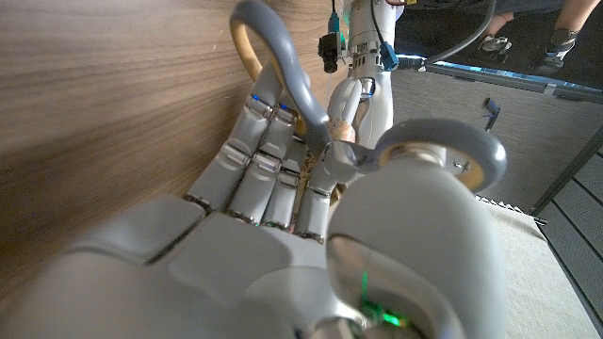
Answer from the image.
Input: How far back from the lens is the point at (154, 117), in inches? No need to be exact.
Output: 8in.
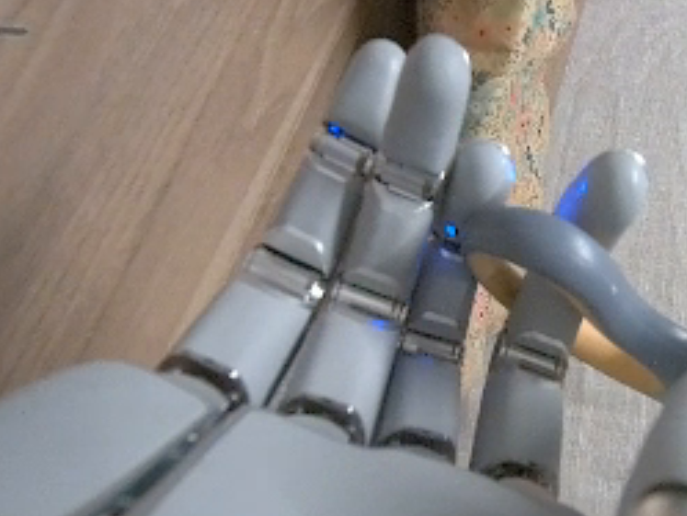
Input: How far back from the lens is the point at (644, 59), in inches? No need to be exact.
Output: 27in.
